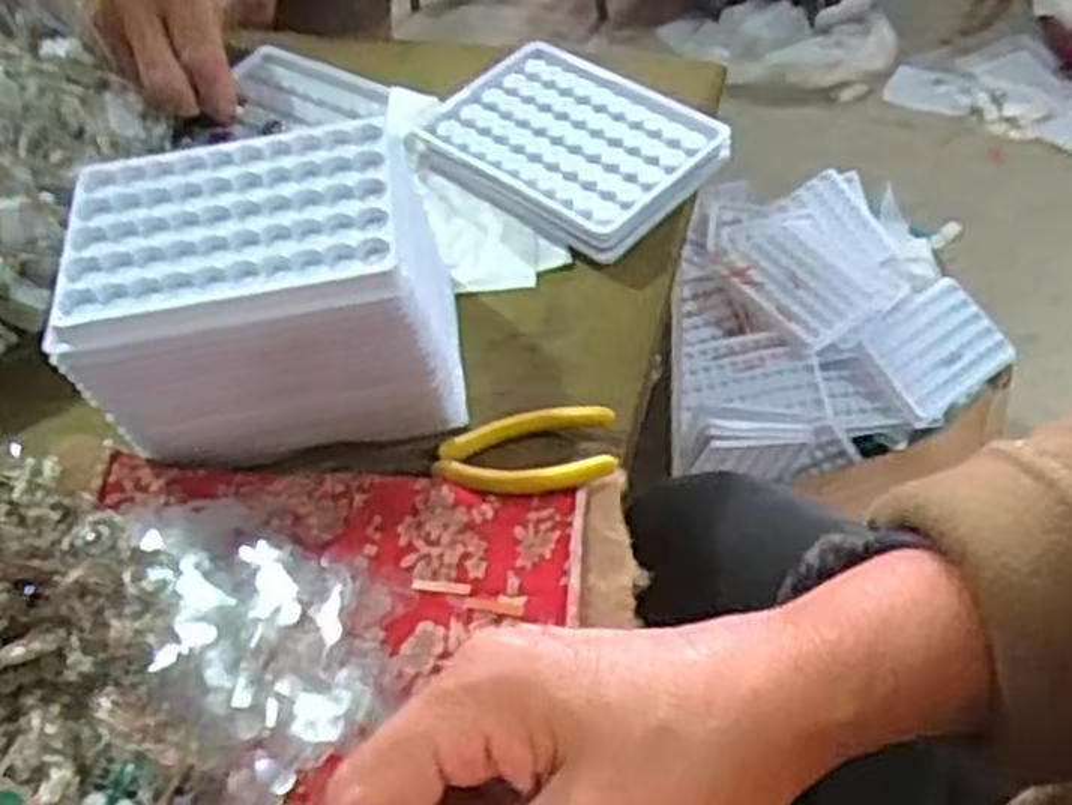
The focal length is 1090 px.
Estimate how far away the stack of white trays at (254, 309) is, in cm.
42.6
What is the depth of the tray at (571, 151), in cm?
52.9
